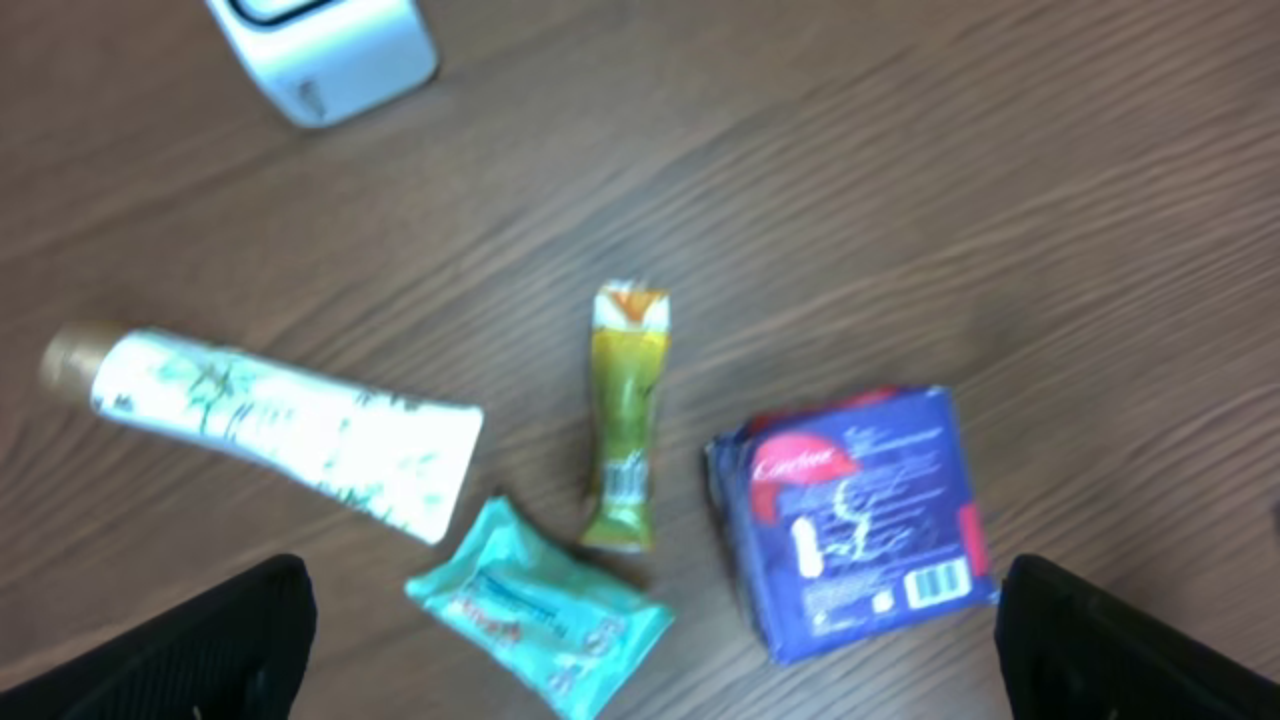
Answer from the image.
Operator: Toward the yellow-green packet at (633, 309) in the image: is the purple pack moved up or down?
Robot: Up
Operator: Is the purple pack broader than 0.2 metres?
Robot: No
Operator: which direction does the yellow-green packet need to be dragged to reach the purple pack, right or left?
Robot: Right
